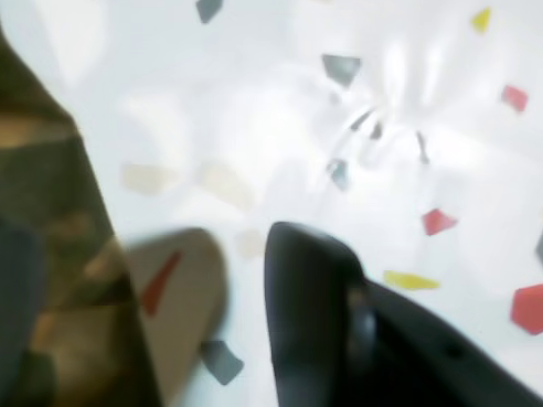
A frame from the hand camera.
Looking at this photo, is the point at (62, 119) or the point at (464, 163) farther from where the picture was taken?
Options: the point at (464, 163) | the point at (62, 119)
the point at (464, 163)

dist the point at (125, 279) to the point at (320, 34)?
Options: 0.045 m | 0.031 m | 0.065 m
0.065 m

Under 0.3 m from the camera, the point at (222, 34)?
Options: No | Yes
Yes

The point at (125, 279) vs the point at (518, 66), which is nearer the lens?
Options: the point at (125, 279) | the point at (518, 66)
the point at (125, 279)

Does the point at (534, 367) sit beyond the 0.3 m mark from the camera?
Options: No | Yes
No

